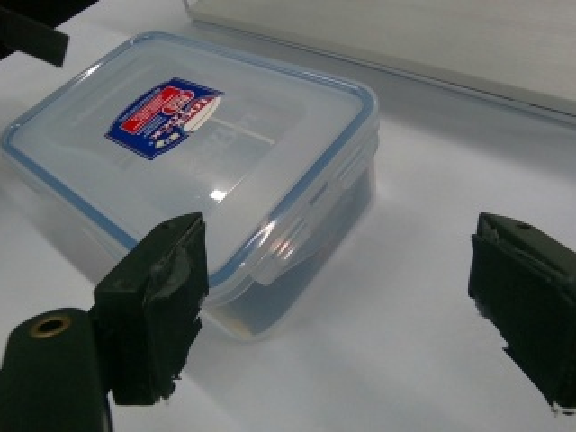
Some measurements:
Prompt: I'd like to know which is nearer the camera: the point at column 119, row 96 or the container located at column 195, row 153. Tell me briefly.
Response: Looks like the container located at column 195, row 153.

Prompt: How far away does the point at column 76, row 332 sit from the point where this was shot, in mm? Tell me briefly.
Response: 64 millimeters, roughly.

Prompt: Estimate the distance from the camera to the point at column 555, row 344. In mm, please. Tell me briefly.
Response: 70 millimeters, roughly.

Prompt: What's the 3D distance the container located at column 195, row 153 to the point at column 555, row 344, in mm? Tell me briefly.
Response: About 150 millimeters apart.

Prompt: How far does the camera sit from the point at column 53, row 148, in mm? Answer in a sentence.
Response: The camera is 210 millimeters from the point at column 53, row 148.

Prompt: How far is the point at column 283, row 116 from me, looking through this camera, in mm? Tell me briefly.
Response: Approximately 180 millimeters.

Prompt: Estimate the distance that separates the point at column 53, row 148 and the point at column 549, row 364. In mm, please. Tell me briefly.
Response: About 230 millimeters apart.

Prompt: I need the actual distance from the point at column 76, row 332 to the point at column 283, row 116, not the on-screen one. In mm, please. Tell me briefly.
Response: 137 millimeters or so.

